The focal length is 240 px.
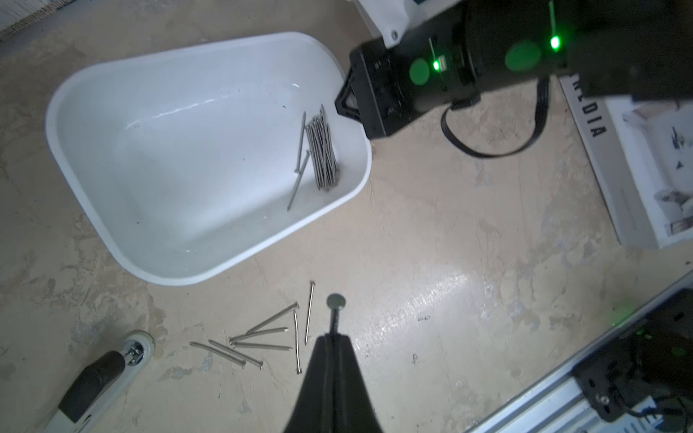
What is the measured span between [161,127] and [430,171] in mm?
324

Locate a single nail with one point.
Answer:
(335, 316)

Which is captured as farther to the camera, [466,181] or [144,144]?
[466,181]

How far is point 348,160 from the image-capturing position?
11.86 inches

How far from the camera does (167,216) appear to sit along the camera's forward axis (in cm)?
26.3

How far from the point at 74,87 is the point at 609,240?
0.61 metres

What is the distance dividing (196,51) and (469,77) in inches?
9.27

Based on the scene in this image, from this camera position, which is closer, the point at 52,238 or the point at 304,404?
the point at 304,404

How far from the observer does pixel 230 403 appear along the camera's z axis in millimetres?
303

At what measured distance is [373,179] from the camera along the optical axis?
1.055ft

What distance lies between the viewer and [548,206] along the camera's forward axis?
0.33 metres

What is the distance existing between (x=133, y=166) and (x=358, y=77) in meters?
0.24

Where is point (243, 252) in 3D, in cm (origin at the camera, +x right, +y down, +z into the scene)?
(-8.3, 3.4, 21.5)

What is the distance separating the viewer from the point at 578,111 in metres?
0.33

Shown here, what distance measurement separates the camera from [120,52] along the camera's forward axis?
0.31 metres

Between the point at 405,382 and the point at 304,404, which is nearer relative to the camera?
the point at 304,404

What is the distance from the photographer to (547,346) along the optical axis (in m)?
0.32

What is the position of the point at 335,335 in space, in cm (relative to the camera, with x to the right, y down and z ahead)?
(-0.1, 4.1, 8.6)
